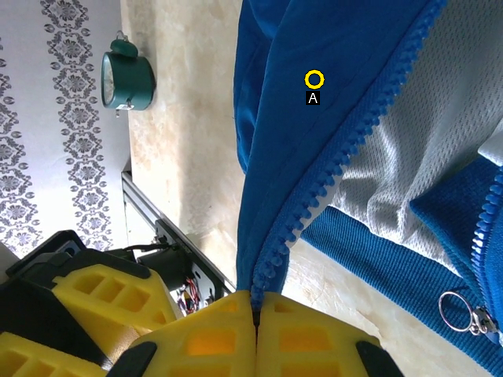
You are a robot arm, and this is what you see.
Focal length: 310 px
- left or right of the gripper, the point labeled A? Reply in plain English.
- I'm going with right.
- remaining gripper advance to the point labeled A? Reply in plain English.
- It's 4.2 cm.
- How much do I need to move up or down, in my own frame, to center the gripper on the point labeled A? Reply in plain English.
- Shift 6.1 cm up to line up.
